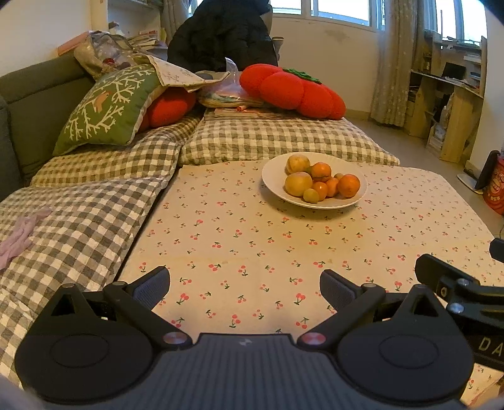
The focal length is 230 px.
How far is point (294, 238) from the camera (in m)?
0.375
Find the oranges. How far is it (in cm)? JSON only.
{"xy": [348, 185], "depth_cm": 38.3}
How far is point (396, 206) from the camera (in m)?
0.435
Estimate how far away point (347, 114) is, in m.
2.238
